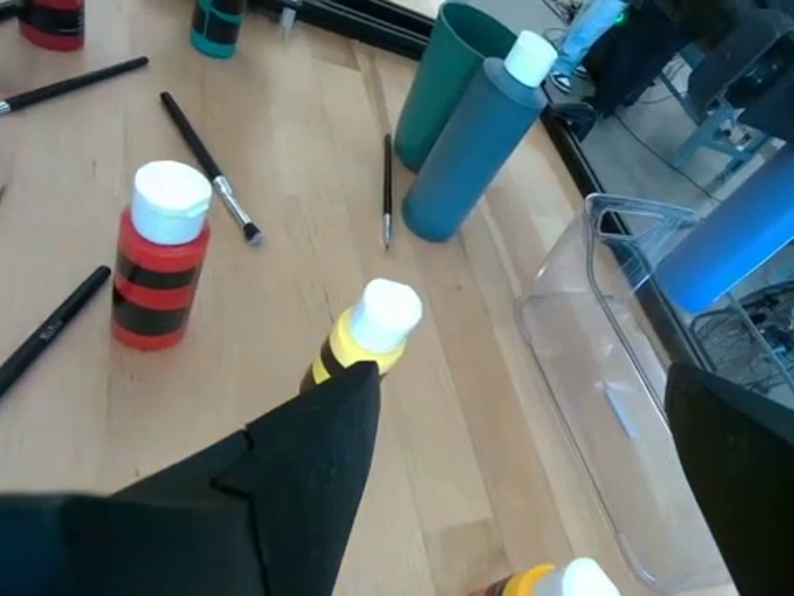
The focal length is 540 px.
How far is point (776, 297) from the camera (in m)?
1.93
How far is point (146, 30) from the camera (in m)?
0.40
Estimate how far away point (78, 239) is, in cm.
28.0
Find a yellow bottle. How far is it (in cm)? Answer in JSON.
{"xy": [376, 323], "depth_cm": 22.8}
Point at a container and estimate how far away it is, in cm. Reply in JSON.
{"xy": [601, 363], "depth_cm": 43.9}
